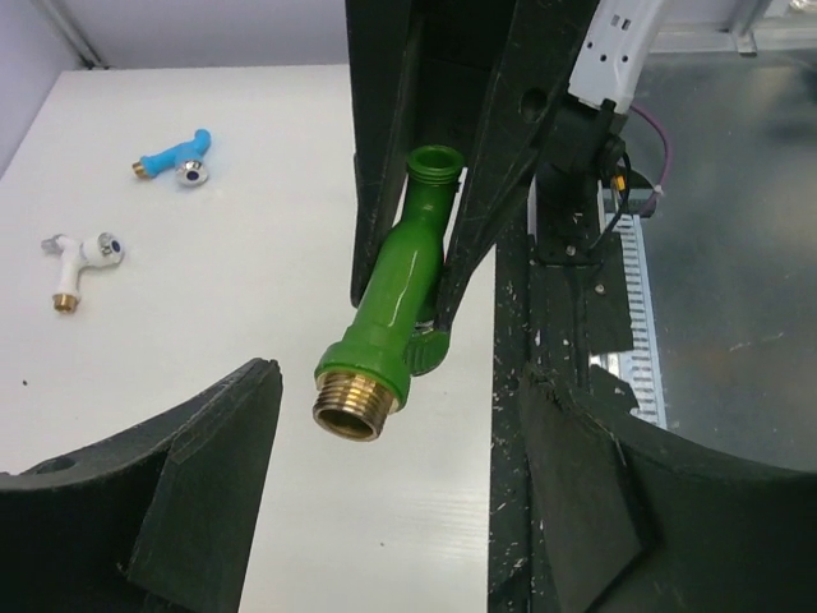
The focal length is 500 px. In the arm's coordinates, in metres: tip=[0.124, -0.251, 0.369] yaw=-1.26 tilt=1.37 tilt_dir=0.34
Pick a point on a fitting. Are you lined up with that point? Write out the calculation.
Fitting: at (364, 373)
Spot straight below the gripper: (398, 370)
Gap right in the image ≈ -0.007 m
Gap up in the image ≈ -0.007 m
Image right, in the arm's axes = (cos(yaw), sin(yaw)) = (cos(-1.26), sin(-1.26)) = (0.306, -0.952)
Image up, in the arm's axes = (-sin(yaw), cos(yaw)) = (0.952, 0.306)
Move = gap right × image right + gap up × image up = -0.007 × (0.306, -0.952) + (-0.007) × (0.952, 0.306) = (-0.009, 0.005) m
Goal = tip + move = (0.124, -0.251) + (-0.009, 0.005) = (0.115, -0.246) m
Distance to move = √((-0.009)² + 0.005²) = 0.010 m
Lined up (within 0.02 m)? 0.010 < 0.02, so yes
